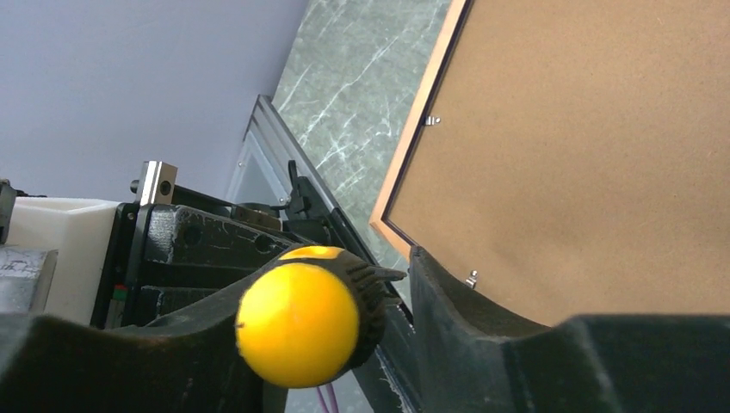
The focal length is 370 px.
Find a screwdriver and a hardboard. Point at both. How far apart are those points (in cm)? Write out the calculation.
Screwdriver: pixel (310, 316), depth ≈ 6.2 cm
Hardboard: pixel (559, 189), depth ≈ 27.4 cm
Difference across the image ≈ 15.1 cm
Depth difference = 27.4 - 6.2 = 21.2 cm
Distance = √(difference across the image² + depth difference²) = √(15.1² + 21.2²) = 26.0 cm
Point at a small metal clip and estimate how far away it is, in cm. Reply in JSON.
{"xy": [432, 120], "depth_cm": 35.3}
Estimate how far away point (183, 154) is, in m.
0.627
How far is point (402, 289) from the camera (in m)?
0.394
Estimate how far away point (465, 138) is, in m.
0.331
